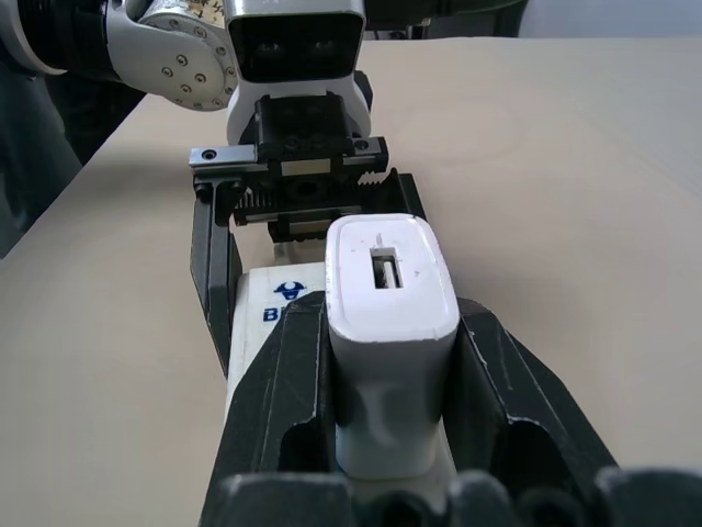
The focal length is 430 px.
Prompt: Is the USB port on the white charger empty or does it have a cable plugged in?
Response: Empty

Prompt: Kindly provide the distance between the surface at (460, 441) and the white charger near (389, 320). Measure in mm.
Response: ~25 mm

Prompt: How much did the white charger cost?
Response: Can't tell from the photo

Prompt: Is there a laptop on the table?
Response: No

Prompt: Tell which is farther away: the surface at (326, 42) or the white charger near (389, 320).
Response: the surface at (326, 42)

